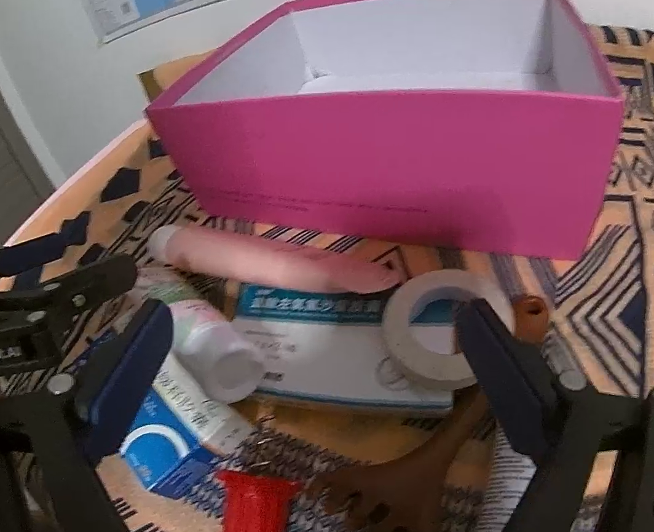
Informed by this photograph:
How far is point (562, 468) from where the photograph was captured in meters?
0.050

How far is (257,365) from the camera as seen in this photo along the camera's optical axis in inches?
6.84

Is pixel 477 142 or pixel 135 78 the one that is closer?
pixel 477 142

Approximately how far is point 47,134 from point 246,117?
126.4 centimetres

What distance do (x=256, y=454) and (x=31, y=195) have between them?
1.420 m

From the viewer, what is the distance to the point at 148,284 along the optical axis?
0.208m

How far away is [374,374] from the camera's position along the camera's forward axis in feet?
0.542

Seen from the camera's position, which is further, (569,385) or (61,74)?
(61,74)

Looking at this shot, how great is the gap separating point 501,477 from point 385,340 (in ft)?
0.262

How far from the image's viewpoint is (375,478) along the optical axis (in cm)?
13.5

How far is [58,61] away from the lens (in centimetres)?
66.9

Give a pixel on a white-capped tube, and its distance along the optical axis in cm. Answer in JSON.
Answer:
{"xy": [215, 349], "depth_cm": 16.3}

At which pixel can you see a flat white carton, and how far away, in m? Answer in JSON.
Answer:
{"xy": [330, 349], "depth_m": 0.179}

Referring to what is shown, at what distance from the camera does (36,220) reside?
0.385 m

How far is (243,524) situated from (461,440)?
9.5 cm

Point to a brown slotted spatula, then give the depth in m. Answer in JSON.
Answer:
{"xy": [390, 497], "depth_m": 0.128}

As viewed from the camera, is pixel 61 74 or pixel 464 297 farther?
pixel 61 74

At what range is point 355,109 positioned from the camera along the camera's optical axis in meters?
0.165

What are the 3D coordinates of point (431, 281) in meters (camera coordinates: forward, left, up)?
(0.177, -0.050, -0.008)

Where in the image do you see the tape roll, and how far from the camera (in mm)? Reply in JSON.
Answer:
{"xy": [436, 330], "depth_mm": 170}

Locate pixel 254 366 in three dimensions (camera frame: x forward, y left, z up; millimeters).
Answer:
(173, 34, -48)
